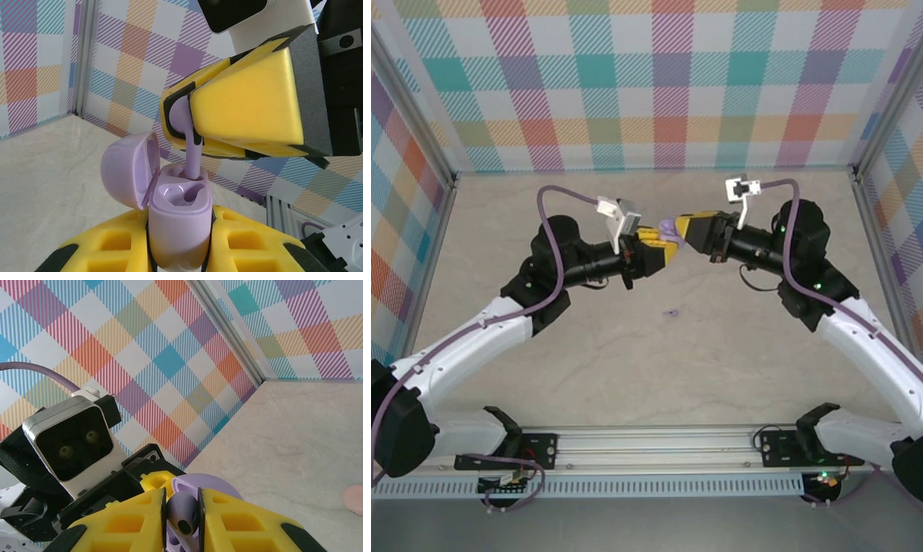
spatial distance the lilac charging case at pixel (177, 218) to the lilac earbud at pixel (192, 153) ... 0.028 m
depth reading for the lilac charging case at pixel (177, 218) ... 0.061 m
the lilac earbud at pixel (192, 153) observed depth ... 0.083 m
distance from the surface at (224, 49) to the surface at (333, 47) ... 0.539 m
depth reading for the surface at (224, 49) ... 0.615 m
distance from camera to the surface at (265, 209) ... 0.661 m
the surface at (76, 70) camera depth ... 0.754 m
